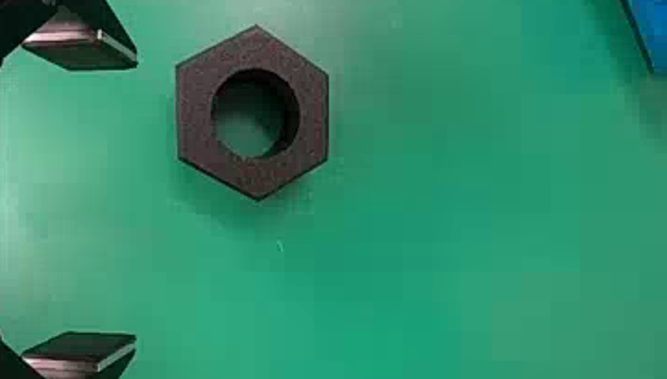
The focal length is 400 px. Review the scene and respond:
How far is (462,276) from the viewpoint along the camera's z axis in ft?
1.139

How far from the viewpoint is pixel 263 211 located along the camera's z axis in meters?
0.286

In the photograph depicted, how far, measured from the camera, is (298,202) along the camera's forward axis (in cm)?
29.4

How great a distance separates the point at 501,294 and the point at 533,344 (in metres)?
0.068

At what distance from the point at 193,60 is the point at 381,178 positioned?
0.163 m

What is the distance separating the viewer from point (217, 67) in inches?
8.53

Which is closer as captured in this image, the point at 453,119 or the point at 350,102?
the point at 350,102

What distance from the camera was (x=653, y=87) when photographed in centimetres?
39.8

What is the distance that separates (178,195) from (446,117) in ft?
0.702

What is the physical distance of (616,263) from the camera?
1.333 ft

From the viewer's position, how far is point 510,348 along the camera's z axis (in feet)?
1.224

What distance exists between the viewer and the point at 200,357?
11.01 inches

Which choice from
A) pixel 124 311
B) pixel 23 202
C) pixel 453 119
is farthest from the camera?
pixel 453 119

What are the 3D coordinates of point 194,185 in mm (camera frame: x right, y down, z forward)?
(-94, -2, 269)

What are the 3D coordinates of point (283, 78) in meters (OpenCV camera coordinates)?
(-0.029, -0.064, 0.231)

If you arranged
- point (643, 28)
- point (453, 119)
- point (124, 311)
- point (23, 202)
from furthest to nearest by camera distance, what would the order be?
point (643, 28), point (453, 119), point (124, 311), point (23, 202)

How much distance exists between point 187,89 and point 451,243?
0.241 m

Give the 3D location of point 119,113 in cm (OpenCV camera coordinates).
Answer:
(-13.7, -4.8, 25.1)

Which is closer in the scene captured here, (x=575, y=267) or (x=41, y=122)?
(x=41, y=122)

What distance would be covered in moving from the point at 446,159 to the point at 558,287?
0.593 feet

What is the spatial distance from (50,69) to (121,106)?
0.043 metres

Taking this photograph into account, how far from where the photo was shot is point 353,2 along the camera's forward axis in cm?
29.4
